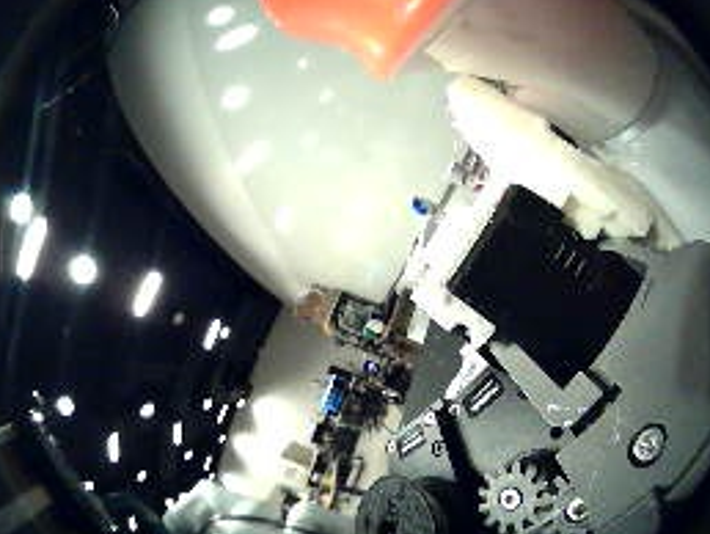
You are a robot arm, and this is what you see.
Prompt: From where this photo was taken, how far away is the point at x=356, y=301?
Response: 255.7 cm.

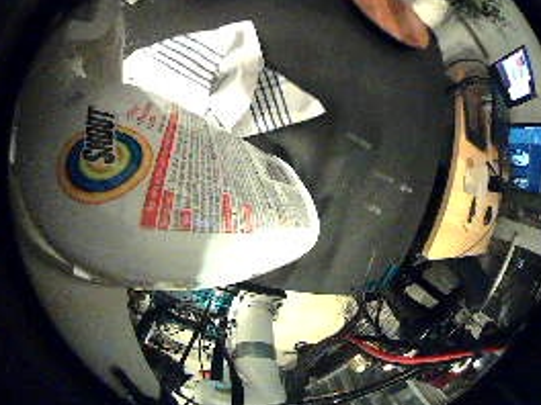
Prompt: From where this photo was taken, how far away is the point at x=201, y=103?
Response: 16.9 cm.

